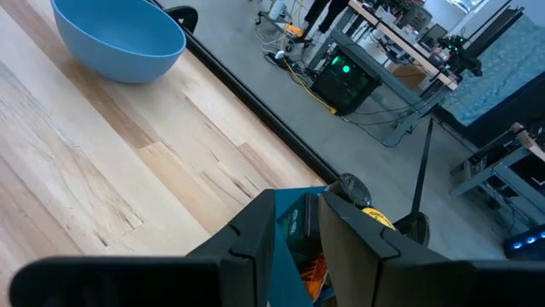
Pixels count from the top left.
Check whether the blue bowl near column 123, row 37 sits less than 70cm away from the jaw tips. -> Yes.
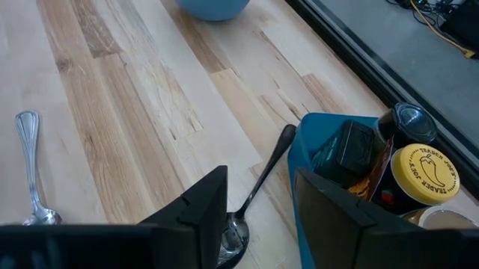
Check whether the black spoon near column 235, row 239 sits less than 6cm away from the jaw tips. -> No.
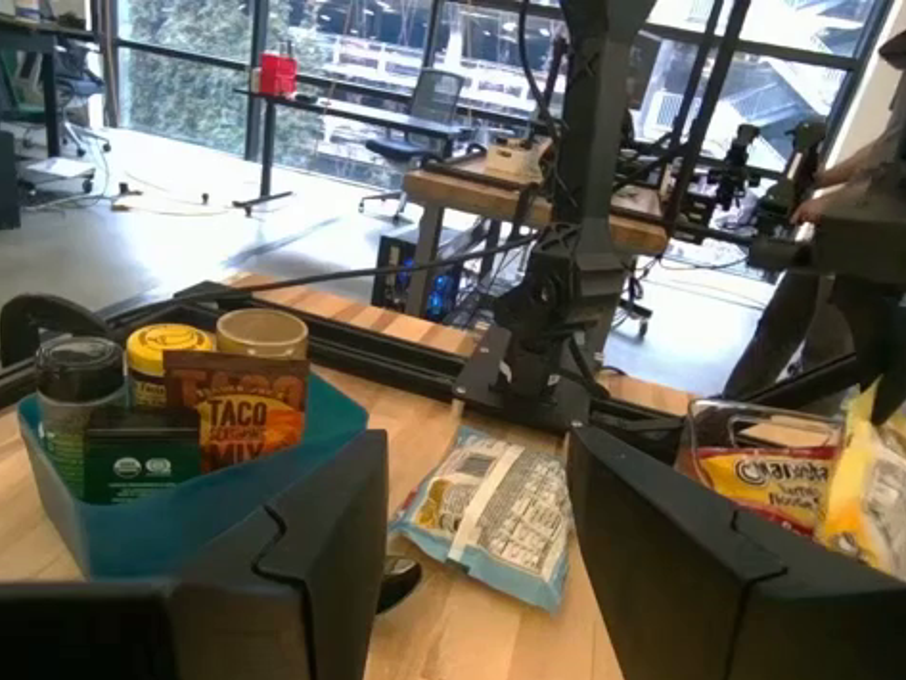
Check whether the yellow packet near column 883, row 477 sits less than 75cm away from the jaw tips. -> Yes.
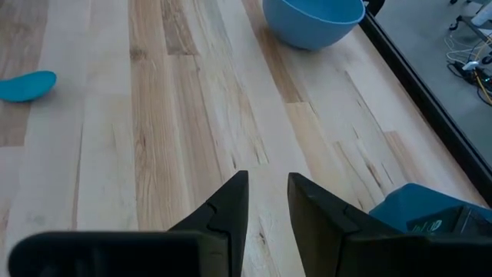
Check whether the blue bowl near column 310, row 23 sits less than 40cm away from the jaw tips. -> Yes.
